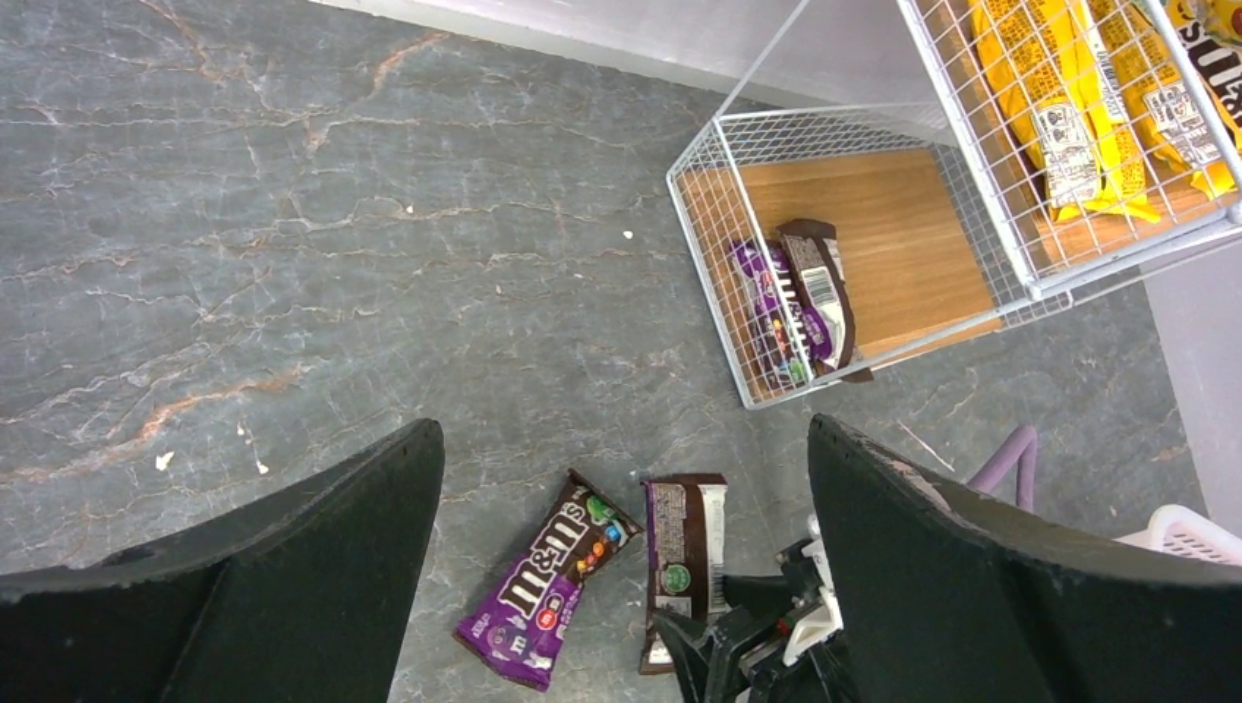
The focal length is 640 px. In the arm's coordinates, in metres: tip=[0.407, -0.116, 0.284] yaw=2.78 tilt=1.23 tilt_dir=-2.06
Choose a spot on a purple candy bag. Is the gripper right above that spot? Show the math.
Purple candy bag: at (510, 633)
Spot straight below the gripper: (473, 517)
Error right in the image ≈ 0.022 m
Error up in the image ≈ -0.066 m
Image right, in the arm's axes = (cos(yaw), sin(yaw)) = (cos(2.78), sin(2.78)) = (-0.935, 0.354)
Image up, in the arm's axes = (-sin(yaw), cos(yaw)) = (-0.354, -0.935)
Move = error right · image right + error up · image up = 0.022 · (-0.935, 0.354) + (-0.066) · (-0.354, -0.935) = (0.003, 0.069) m
Target = tip + move = (0.407, -0.116) + (0.003, 0.069) = (0.410, -0.047) m
Distance to move = √(0.003² + 0.069²) = 0.069 m
Lined up (within 0.02 m)? 0.069 ≥ 0.02, so no
